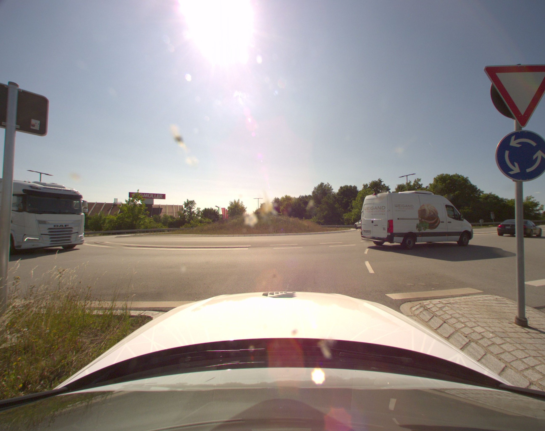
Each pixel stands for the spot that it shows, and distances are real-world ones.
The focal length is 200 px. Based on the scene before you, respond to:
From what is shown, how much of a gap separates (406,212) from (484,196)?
2896 inches

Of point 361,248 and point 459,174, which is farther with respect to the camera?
point 459,174

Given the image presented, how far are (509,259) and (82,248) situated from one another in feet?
66.0

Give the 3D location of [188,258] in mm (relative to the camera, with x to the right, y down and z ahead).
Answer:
(-3370, 1678, 7866)

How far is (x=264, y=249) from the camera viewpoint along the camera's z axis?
32.3 ft

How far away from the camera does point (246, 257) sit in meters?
7.70

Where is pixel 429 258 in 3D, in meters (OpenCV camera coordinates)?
(5.23, 1.51, 6.98)

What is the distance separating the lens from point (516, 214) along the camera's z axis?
1753 inches

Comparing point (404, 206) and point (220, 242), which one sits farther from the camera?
point (220, 242)

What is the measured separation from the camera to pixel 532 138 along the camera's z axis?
245 centimetres

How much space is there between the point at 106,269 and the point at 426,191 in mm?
13561

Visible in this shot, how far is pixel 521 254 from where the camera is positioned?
7661mm

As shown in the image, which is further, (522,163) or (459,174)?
(459,174)

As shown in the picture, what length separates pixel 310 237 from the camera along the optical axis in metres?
15.2

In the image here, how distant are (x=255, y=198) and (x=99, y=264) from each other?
47.6m

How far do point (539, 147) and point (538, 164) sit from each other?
0.77 feet

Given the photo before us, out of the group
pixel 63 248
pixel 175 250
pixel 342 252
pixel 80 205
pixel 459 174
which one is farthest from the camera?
pixel 459 174

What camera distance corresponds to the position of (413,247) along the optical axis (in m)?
9.80

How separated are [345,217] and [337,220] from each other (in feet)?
7.13

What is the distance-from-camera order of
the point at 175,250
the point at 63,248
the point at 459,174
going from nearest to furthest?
1. the point at 175,250
2. the point at 63,248
3. the point at 459,174

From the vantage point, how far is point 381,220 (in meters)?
9.05

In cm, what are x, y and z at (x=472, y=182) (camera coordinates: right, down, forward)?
(4876, -778, 5071)

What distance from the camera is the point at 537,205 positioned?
144 feet
